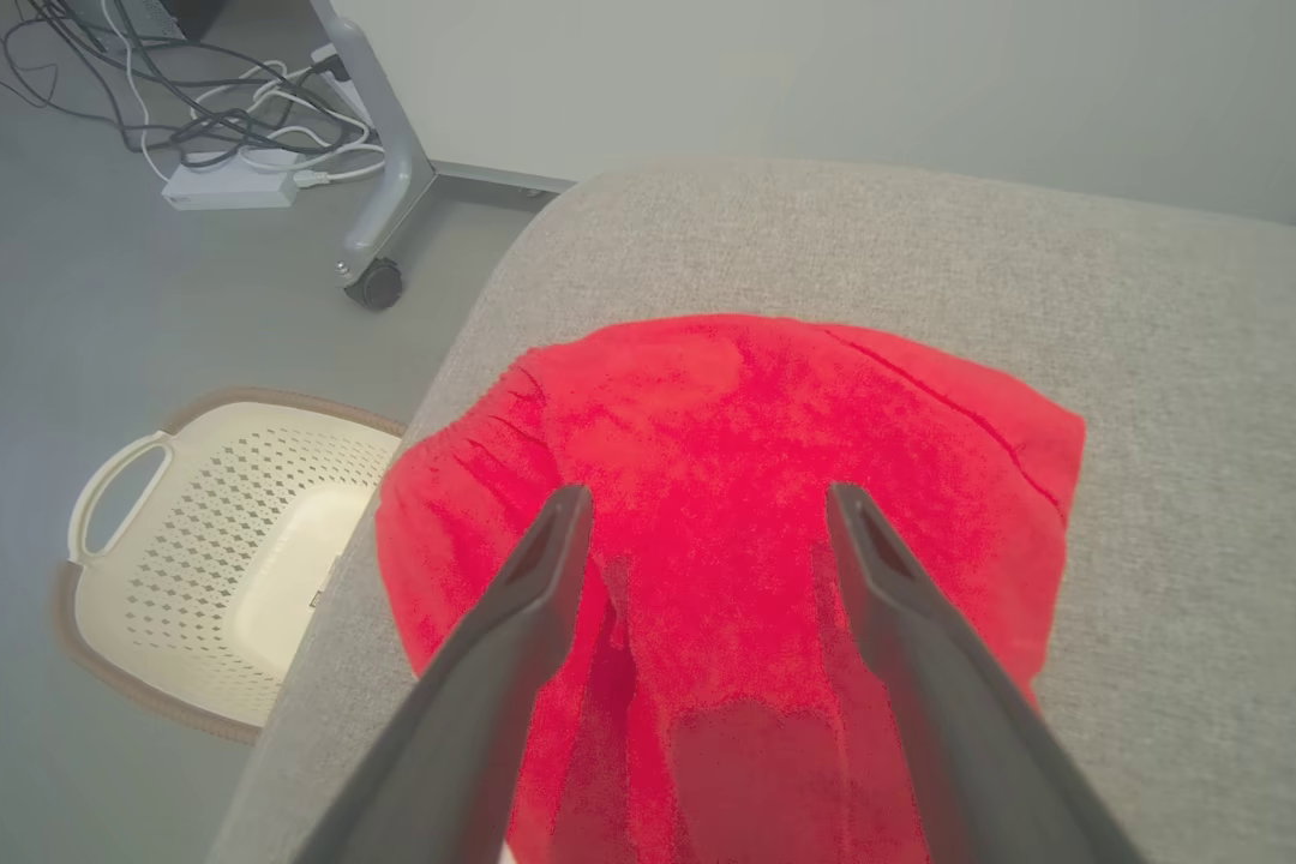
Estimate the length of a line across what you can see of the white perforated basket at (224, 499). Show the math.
Actual size: about 22.8 cm
Edge pixels: (130, 696), (276, 392)
Size in pixels = sqrt((276 - 130)^2 + (696 - 392)^2) = 337 px
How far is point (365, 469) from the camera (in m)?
0.519
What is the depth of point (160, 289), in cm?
73.8
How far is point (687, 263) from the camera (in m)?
0.250
